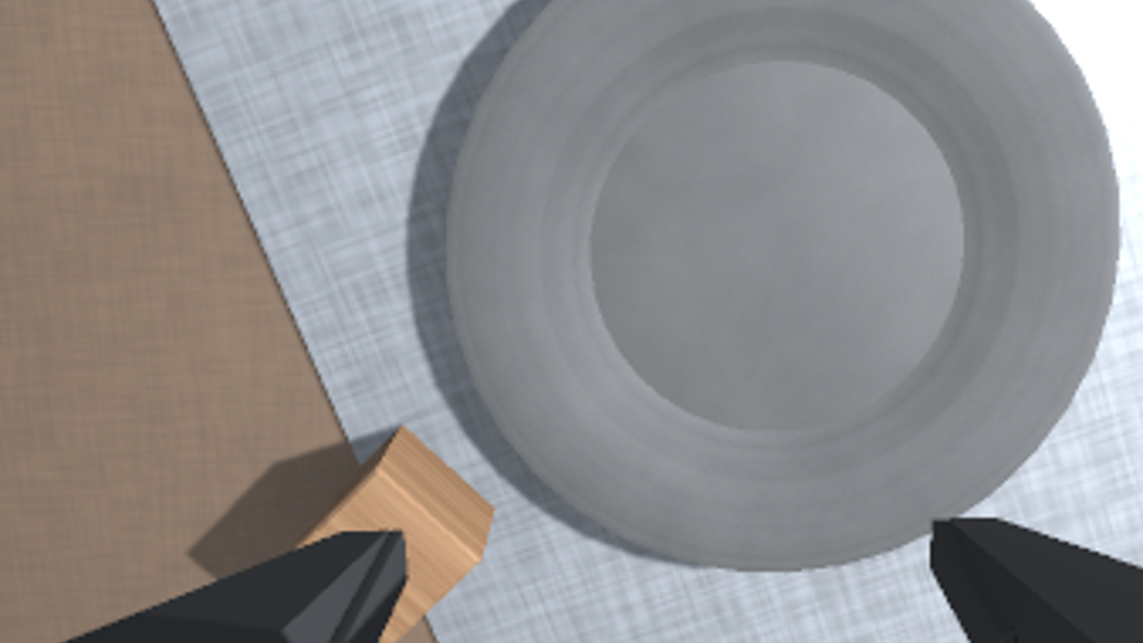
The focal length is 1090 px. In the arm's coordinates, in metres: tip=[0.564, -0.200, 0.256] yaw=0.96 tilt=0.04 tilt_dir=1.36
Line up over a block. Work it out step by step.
Block: at (421, 509)
Spot straight below the gripper: (628, 243)
Offset right in the image ~ -0.076 m
Offset up in the image ~ -0.084 m
Image right, in the arm's axes = (cos(yaw), sin(yaw)) = (cos(0.96), sin(0.96)) = (0.574, 0.819)
Image up, in the arm's axes = (-sin(yaw), cos(yaw)) = (-0.819, 0.574)
Move = offset right * image right + offset up * image up = -0.076 * (0.574, 0.819) + (-0.084) * (-0.819, 0.574) = (0.025, -0.110) m
Goal = tip + move = (0.564, -0.200) + (0.025, -0.110) = (0.589, -0.310) m
Distance to move = sqrt(0.025**2 + (-0.110)**2) = 0.113 m
Already lined up (within 0.02 m)? 0.113 >= 0.02, so no
